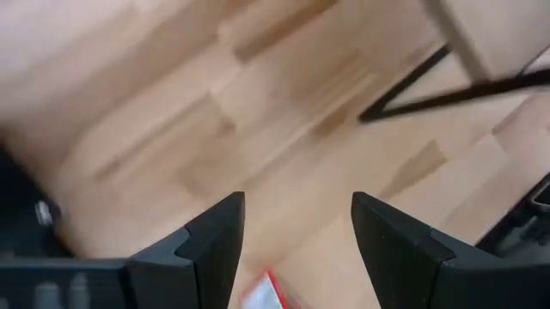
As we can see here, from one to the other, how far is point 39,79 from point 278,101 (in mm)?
207

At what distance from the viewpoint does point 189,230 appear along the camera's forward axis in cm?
7.1

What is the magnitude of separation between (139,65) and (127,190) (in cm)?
11.2

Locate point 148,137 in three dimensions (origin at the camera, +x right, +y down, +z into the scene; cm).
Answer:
(-11.7, -1.7, 25.1)

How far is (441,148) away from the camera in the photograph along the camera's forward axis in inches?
13.00

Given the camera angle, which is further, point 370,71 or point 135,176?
point 370,71

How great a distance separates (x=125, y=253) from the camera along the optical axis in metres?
0.247

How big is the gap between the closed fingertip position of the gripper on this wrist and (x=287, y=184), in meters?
0.176

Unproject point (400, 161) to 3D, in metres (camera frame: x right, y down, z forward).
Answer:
(0.142, 0.006, 0.317)

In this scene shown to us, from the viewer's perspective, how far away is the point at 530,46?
0.555 feet

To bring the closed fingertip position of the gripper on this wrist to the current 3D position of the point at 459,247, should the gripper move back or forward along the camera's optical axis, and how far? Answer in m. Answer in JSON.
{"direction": "back", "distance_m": 0.045}

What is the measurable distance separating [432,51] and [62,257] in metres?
0.430

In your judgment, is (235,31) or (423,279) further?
(235,31)

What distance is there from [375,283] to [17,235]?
0.891 ft

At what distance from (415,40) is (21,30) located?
0.384 metres

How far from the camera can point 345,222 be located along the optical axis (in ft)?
0.989

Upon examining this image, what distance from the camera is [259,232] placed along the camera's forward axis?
10.96 inches

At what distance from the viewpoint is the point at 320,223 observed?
0.294 meters

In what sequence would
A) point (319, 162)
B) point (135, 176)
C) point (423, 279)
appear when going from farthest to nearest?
1. point (319, 162)
2. point (135, 176)
3. point (423, 279)

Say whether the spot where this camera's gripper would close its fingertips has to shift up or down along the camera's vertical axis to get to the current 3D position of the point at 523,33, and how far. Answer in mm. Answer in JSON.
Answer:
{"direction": "up", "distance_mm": 94}

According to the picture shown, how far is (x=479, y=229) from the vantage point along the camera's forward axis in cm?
34.4

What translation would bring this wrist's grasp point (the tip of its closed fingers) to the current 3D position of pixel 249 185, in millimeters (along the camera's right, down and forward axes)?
(-37, 9, 166)

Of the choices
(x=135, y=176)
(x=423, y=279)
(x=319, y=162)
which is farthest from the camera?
(x=319, y=162)

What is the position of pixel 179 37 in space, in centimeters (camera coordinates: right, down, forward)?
(-9.1, -11.2, 25.8)

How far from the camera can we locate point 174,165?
25.7cm

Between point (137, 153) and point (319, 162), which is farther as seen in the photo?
point (319, 162)

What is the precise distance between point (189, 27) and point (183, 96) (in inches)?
2.60
